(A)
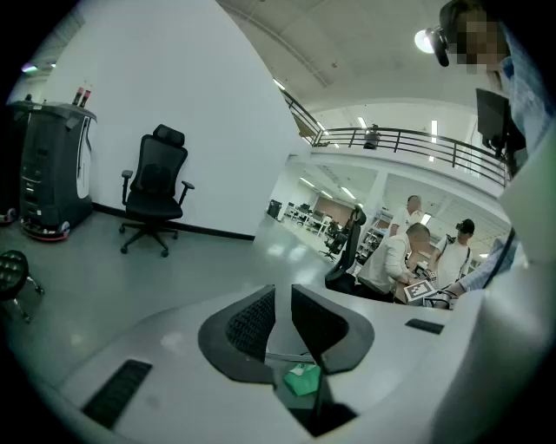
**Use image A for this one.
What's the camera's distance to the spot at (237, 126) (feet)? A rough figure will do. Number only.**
5

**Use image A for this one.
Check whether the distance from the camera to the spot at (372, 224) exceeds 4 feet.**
Yes

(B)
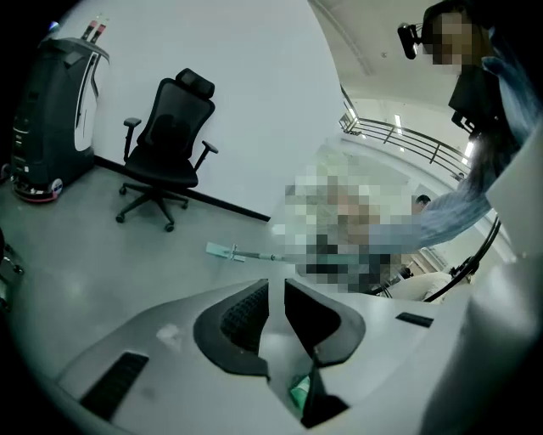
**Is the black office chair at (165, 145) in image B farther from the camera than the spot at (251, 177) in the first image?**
No

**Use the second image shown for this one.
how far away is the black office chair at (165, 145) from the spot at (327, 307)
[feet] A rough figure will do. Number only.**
5

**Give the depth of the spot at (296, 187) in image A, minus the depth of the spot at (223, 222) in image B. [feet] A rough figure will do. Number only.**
12

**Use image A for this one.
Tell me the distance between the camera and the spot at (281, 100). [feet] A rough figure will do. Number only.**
5

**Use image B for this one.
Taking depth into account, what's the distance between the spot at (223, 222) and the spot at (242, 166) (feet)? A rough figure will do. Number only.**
2

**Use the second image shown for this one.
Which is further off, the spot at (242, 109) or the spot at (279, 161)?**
spot at (279, 161)

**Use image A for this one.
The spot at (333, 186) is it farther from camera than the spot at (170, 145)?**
Yes

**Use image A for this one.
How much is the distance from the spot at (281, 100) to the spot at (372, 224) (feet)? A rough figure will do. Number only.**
9

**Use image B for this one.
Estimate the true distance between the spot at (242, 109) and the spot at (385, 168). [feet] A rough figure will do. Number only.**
10

